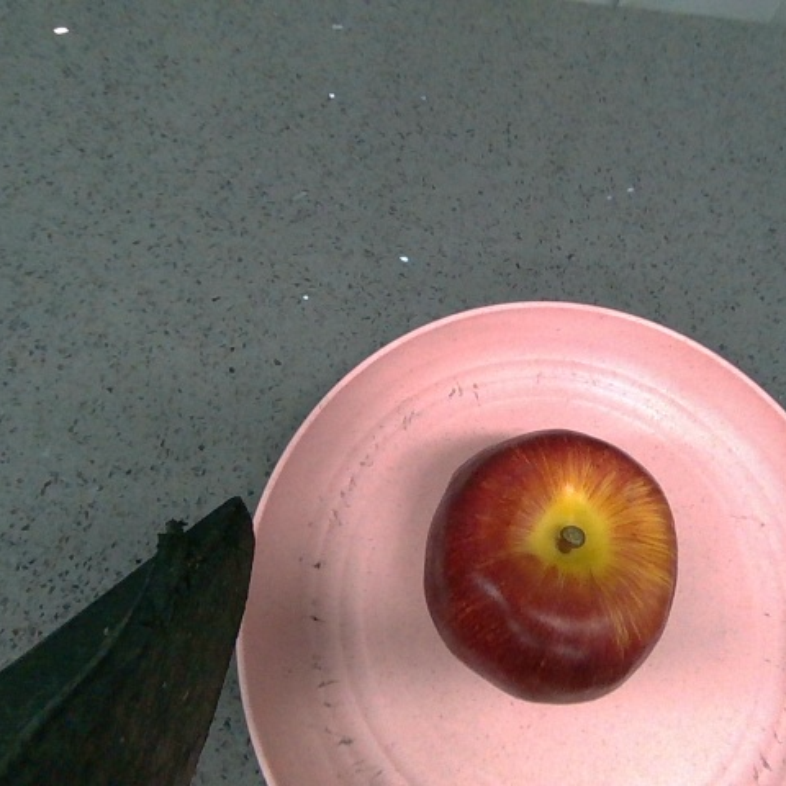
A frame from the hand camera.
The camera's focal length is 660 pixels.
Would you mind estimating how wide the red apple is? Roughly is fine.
3 in
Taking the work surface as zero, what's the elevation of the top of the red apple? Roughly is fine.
3 in
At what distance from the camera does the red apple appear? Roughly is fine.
7 in
